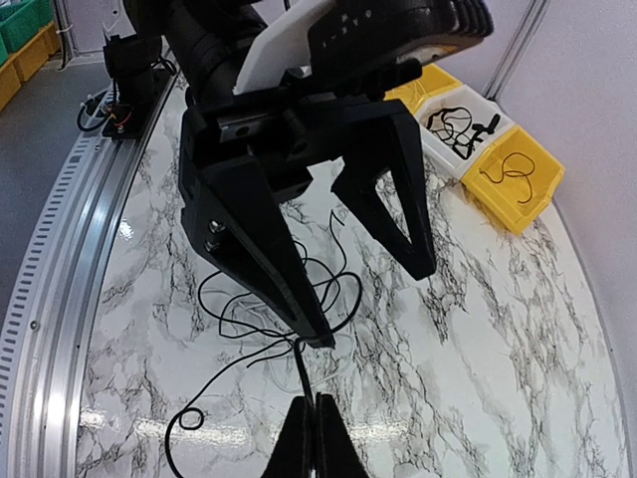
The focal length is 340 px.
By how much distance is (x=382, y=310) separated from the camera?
1.212ft

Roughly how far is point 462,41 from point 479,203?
46.2 cm

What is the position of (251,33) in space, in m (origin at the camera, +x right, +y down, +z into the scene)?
(-0.030, -0.103, 0.152)

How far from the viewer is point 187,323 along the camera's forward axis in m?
0.327

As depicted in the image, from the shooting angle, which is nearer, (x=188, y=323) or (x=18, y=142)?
(x=188, y=323)

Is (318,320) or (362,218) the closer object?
(318,320)

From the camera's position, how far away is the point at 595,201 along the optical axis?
1.495ft

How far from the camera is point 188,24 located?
0.156 meters

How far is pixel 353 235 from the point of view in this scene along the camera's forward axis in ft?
1.374

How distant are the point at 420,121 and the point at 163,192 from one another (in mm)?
399

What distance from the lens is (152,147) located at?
45.2 cm

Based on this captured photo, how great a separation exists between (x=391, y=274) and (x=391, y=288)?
0.060ft

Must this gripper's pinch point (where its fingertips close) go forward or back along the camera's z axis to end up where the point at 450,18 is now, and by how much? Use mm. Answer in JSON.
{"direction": "back", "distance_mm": 25}

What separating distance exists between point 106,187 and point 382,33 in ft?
1.450

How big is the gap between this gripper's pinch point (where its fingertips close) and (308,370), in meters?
0.241

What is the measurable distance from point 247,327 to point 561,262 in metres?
0.491

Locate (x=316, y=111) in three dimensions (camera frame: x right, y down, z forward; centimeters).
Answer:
(0.2, -5.2, 13.6)

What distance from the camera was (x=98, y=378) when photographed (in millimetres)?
276

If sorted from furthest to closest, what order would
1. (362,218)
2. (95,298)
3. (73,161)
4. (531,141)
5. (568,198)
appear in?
1. (568,198)
2. (531,141)
3. (73,161)
4. (95,298)
5. (362,218)

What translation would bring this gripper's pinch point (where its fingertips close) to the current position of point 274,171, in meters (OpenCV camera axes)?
(-0.019, -0.083, 0.071)

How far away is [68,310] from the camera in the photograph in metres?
0.309

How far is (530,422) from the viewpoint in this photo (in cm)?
31.0

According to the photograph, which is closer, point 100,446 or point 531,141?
point 100,446

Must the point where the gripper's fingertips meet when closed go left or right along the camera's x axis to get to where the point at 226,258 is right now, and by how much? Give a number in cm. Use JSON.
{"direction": "left", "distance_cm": 3.9}

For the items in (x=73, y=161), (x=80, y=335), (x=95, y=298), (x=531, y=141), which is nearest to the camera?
(x=80, y=335)

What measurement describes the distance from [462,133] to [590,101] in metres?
0.271

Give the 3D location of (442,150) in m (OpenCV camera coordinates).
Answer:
(0.199, -0.129, 0.482)
